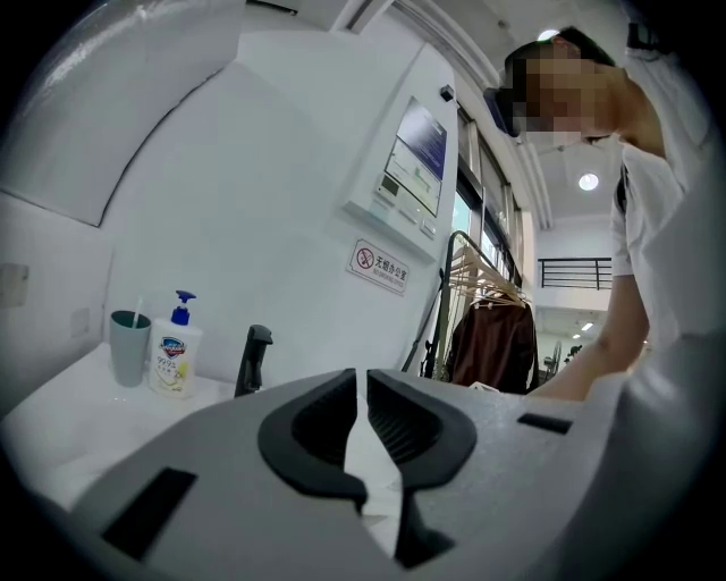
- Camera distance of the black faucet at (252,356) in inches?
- roughly 10.9 in
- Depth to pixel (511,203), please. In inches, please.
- roughly 114.0 in
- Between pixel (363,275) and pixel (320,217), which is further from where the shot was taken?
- pixel (363,275)
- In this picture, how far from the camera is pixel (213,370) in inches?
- roughly 12.4 in
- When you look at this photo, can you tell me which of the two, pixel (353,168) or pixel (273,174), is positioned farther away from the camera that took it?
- pixel (353,168)
